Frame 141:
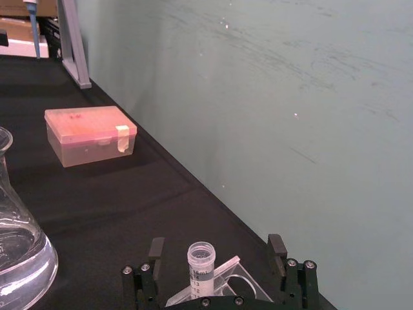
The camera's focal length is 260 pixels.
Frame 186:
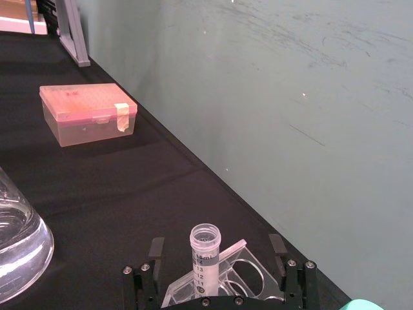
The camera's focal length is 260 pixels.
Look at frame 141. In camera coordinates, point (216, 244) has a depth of 335 millimetres.
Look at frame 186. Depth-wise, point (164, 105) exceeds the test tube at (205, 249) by 916 millimetres.
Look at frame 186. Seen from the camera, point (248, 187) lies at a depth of 838 millimetres.
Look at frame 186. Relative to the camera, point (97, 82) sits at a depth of 536 millimetres.
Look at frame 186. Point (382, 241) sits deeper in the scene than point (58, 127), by 234 millimetres.
